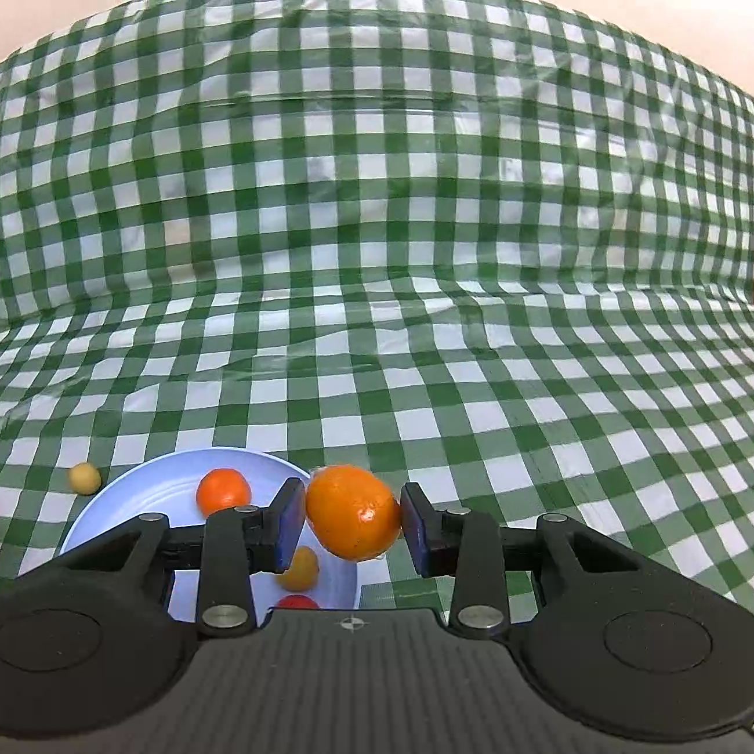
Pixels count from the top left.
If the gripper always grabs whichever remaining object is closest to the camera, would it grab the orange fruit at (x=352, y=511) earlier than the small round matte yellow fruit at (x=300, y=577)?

yes

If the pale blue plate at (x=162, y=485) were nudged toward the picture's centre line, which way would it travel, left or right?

right

